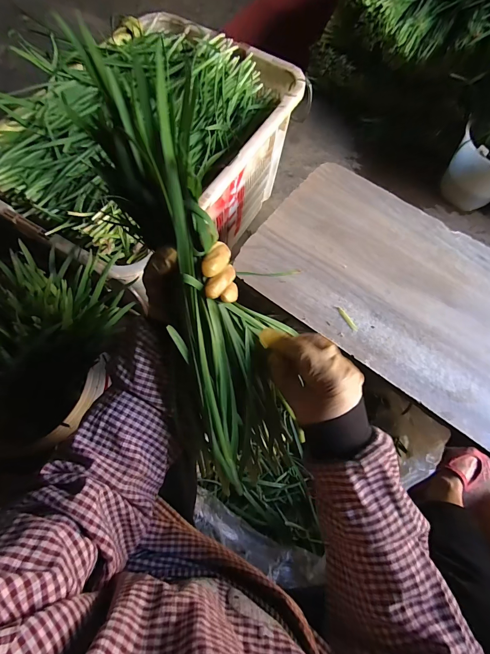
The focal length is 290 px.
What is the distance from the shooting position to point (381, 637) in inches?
9.82

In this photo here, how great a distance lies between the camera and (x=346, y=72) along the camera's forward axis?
1120 millimetres

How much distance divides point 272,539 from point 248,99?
960mm

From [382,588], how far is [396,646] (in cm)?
4.3

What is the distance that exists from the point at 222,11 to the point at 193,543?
7.438 ft

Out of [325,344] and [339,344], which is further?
[339,344]

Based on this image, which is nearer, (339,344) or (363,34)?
(339,344)

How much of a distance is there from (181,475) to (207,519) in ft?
0.632

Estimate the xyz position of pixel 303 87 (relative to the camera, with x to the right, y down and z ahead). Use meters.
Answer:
(0.137, -0.561, 0.692)

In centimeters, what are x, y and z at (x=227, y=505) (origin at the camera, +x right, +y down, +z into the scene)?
(-3.2, 32.8, 54.3)

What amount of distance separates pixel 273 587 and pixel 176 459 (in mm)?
185

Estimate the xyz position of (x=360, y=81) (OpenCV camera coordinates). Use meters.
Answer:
(0.433, -0.919, 1.104)

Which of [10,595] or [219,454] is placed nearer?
[10,595]

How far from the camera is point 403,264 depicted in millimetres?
606

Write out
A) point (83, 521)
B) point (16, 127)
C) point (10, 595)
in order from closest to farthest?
point (10, 595) < point (83, 521) < point (16, 127)

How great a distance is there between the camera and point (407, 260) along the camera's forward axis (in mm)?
608

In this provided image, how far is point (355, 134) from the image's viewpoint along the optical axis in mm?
1190

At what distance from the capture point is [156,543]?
0.342 metres

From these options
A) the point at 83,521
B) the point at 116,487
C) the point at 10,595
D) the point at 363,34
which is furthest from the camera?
the point at 363,34

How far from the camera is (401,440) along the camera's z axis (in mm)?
653

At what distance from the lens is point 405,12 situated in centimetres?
99.9

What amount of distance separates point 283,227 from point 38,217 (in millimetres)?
483

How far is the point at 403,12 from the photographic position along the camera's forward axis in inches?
39.20
